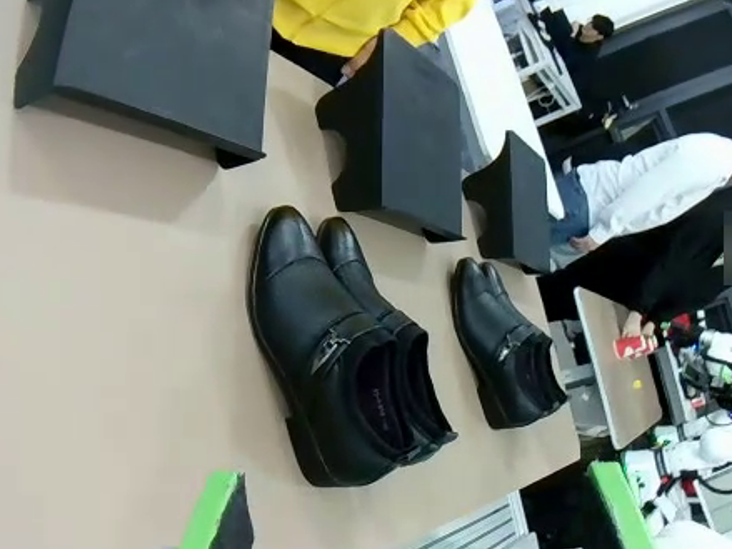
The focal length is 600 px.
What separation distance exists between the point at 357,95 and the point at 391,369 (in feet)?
1.209

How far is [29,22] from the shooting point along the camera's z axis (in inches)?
16.58

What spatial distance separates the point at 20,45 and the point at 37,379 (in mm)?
266

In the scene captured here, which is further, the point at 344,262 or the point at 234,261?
the point at 344,262

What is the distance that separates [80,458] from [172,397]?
0.095 m

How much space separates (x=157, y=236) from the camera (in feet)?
1.574

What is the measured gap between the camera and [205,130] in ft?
1.548

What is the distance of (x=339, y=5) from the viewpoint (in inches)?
34.75

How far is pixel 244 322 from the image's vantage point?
0.532 m

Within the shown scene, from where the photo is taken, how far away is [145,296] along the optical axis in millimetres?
450

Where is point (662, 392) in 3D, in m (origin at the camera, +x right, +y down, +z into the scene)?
(1.673, 0.658, 3.089)

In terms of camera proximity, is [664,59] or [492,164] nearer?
[492,164]

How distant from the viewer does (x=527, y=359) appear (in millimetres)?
860

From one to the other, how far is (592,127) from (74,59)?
14.596 feet

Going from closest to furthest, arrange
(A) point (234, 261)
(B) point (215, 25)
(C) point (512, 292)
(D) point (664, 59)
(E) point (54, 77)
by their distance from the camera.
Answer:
(E) point (54, 77) → (B) point (215, 25) → (A) point (234, 261) → (C) point (512, 292) → (D) point (664, 59)

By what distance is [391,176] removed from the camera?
2.319 feet

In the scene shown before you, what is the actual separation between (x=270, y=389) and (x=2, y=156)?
0.984 feet

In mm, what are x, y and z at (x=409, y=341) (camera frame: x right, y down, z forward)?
(39, 61, 549)

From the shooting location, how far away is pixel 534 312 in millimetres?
1212

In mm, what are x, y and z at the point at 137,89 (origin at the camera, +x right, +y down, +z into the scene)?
(-171, -138, 416)

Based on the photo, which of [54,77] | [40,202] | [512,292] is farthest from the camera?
[512,292]

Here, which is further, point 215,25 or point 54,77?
point 215,25
